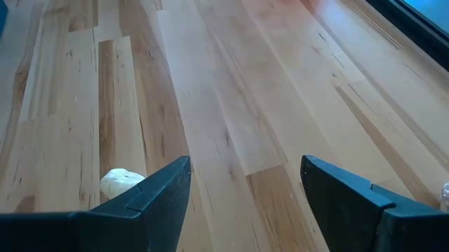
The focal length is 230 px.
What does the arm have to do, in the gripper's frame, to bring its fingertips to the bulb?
Head 3.9 inches left, 2.0 inches down and 2.3 inches forward.

